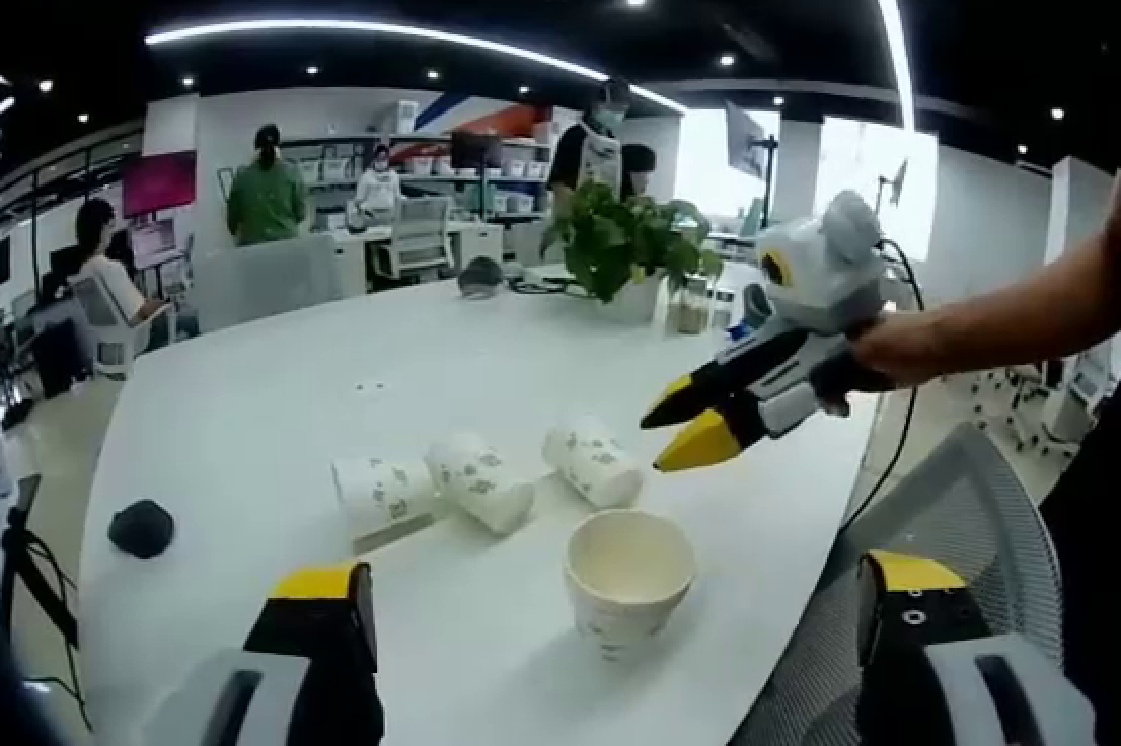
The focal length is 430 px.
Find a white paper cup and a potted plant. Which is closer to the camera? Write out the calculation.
White paper cup: pixel (386, 495), depth ≈ 29.7 cm
Potted plant: pixel (625, 244), depth ≈ 82.1 cm
Compare the depths: 29.7 < 82.1
Closer: white paper cup
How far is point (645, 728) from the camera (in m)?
0.189
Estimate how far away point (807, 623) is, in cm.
28.4
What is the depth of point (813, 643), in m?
0.261
